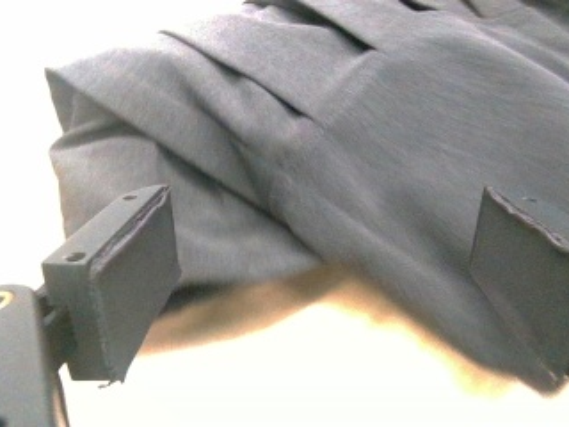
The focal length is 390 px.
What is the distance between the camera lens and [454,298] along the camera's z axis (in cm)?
15.7

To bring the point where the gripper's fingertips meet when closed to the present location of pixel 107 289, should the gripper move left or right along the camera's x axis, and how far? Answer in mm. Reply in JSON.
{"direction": "left", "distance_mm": 48}

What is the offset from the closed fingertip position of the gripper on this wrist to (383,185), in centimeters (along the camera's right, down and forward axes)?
(3.0, -1.4, 6.0)

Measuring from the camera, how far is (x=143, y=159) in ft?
0.585

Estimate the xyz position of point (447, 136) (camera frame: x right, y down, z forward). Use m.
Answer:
(0.077, -0.036, 0.178)

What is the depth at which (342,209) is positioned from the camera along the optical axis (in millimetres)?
169

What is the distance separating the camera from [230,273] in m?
0.166

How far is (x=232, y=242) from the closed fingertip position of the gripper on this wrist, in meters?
0.073

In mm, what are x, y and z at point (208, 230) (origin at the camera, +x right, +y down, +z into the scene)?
(-33, 8, 174)

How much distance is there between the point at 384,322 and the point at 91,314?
0.127 m

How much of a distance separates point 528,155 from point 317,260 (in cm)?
11.3

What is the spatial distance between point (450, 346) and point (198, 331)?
0.353ft

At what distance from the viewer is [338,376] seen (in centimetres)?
15.6

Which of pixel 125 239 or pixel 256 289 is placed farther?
pixel 256 289

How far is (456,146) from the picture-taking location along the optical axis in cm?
17.7

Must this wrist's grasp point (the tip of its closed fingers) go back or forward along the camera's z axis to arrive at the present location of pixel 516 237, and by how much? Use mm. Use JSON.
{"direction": "back", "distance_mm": 27}

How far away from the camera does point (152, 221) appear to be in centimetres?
9.3

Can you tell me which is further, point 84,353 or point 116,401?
point 116,401

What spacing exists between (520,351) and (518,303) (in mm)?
81

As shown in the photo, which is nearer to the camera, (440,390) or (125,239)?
(125,239)

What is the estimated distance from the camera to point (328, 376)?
15.6 centimetres

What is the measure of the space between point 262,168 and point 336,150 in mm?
34

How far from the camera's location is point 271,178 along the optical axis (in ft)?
0.569

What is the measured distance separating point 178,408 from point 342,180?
0.372 ft

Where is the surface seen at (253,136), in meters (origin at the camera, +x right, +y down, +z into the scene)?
(-0.014, -0.035, 0.174)
